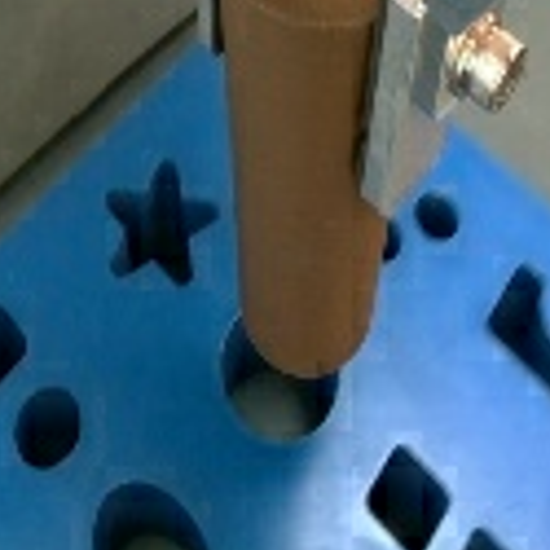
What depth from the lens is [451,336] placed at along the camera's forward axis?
263mm

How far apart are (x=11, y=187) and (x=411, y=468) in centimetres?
21.5

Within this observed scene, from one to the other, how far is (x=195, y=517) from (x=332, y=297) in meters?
0.087

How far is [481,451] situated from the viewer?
0.808 ft

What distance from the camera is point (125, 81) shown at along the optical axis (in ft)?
1.204

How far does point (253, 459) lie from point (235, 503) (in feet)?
0.042

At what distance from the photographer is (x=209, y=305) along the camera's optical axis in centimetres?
26.2

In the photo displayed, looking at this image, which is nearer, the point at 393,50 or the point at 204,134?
the point at 393,50

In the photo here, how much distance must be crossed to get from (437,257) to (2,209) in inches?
8.11

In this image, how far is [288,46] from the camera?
0.406 feet

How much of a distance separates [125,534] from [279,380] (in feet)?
0.258

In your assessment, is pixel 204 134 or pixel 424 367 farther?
pixel 204 134

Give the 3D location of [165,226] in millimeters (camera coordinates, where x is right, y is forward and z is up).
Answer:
(-48, 303, 16)

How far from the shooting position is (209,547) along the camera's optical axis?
228 millimetres

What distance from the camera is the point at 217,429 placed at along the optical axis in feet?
0.799

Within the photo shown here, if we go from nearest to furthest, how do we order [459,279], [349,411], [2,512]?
1. [2,512]
2. [349,411]
3. [459,279]

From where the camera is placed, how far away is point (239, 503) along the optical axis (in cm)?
23.4

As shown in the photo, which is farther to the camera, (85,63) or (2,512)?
(85,63)

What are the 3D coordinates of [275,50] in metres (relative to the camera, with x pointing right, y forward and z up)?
(0.000, 0.126, 0.031)

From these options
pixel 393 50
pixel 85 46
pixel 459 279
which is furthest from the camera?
pixel 85 46

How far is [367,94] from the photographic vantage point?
0.132 m

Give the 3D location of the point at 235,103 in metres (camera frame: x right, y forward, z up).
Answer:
(-0.009, 0.147, 0.028)
